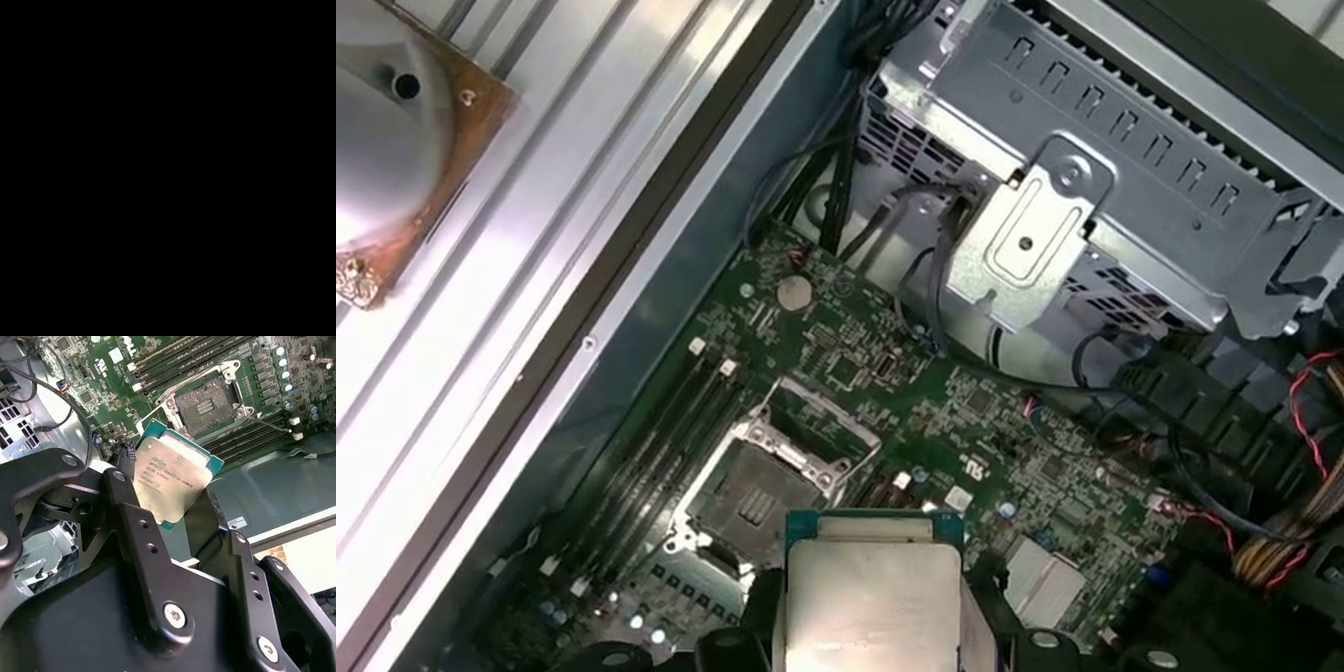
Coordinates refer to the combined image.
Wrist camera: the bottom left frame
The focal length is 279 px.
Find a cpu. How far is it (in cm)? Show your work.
Position in the image: (170, 476)
Endpoints: (135, 456), (196, 496)
Span in the image = sqrt((196 - 135)**2 + (496 - 456)**2) = 73 px
True span ~ 4.2 cm
Distance = focal length * true span / span in the image = 279 * 4.2 / 73 = 16.1 cm
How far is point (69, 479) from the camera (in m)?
0.102
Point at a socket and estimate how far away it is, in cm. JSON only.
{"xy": [202, 403], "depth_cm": 32.6}
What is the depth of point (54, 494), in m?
0.102
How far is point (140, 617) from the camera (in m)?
0.064
